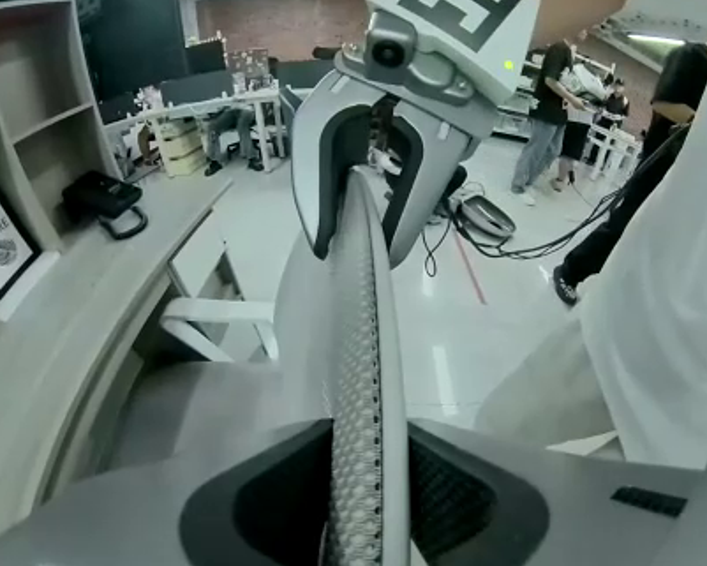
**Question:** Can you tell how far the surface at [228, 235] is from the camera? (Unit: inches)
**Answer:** approx. 70.1 in

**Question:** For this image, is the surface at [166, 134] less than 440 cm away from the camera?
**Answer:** yes

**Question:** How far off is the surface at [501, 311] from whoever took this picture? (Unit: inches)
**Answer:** approx. 50.2 in

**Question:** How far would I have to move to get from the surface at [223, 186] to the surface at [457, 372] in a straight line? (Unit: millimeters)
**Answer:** approx. 1079 mm

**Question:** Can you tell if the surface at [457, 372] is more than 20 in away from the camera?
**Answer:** yes

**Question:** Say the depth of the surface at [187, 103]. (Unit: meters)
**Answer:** approx. 2.074 m

